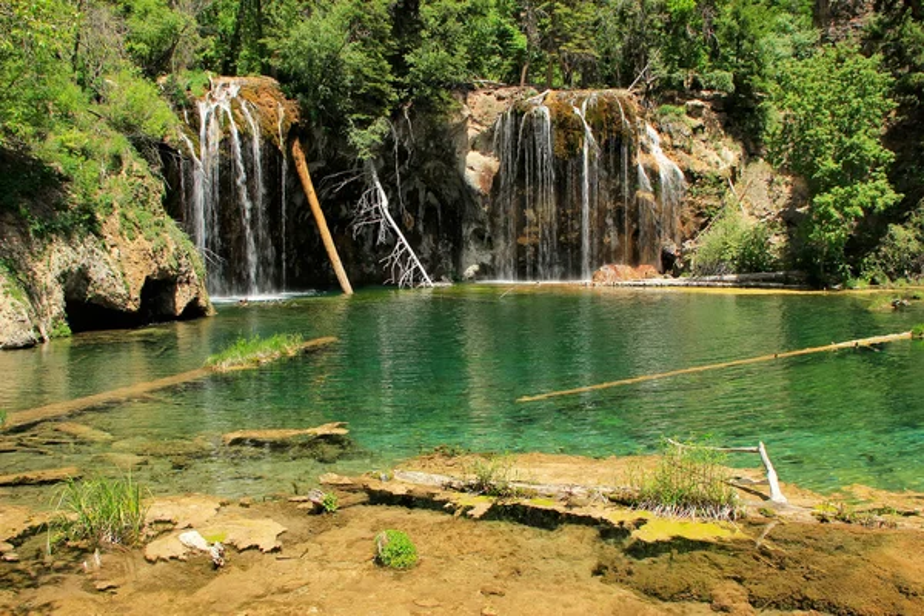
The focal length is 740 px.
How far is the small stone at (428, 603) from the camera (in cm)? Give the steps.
Edges: (414, 602), (440, 604)
True span ≈ 19.9 cm
Apparent span = √((440 − 414)² + (604 − 602)²) = 26 px
Distance from the camera = focal length × true span / apparent span = 740 × 19.9 / 26 = 566.4 cm
